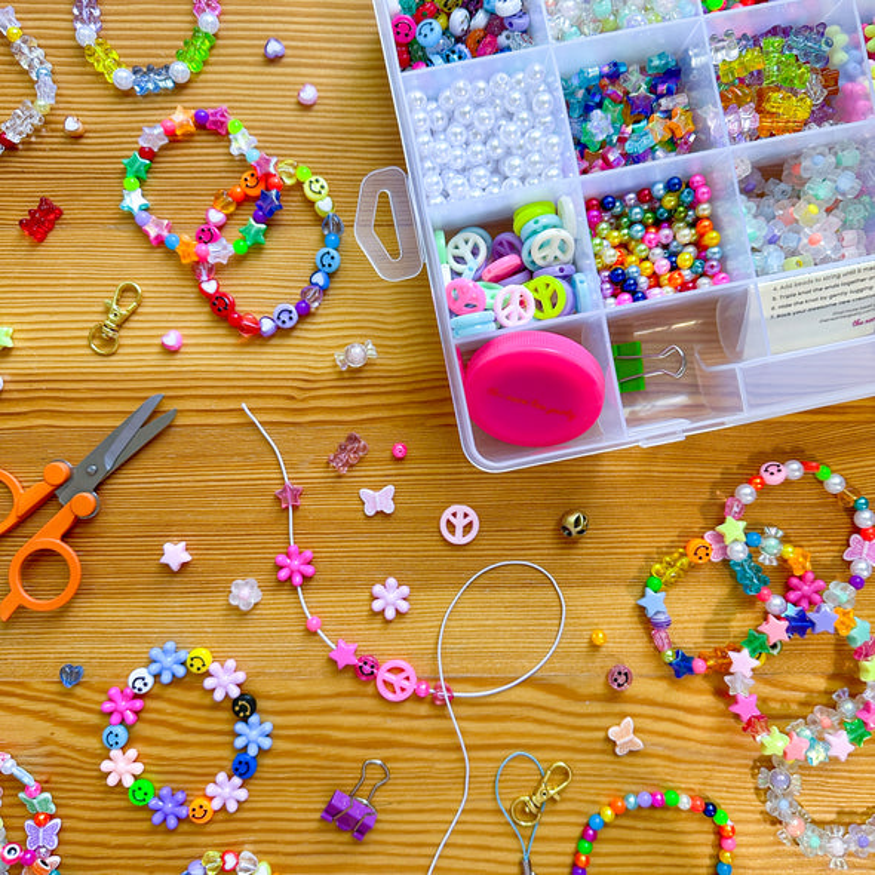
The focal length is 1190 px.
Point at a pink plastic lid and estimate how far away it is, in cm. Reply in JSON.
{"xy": [534, 389], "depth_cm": 44.7}
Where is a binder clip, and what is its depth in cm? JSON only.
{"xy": [355, 806], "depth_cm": 47.4}
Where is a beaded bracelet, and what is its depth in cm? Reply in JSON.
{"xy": [129, 715], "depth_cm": 48.0}
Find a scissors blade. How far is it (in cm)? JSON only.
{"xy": [116, 448], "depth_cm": 47.8}
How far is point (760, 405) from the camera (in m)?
0.469
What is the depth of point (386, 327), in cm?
48.6
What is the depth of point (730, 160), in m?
0.452
